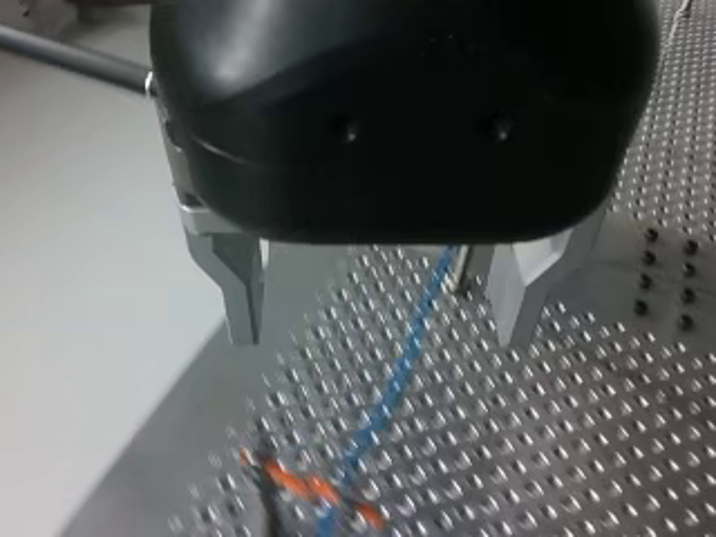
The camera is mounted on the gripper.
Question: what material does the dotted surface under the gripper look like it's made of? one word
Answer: metal

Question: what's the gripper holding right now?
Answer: it isn't holding anything, its fingers are open and empty.

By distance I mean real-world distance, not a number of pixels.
Question: Distance, the point at (3, 260) to the point at (50, 184)?
Answer: 0.28 meters

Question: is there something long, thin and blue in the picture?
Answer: yes, a long blue strand runs across the surface below the gripper.

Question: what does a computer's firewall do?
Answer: blocks unwanted network traffic

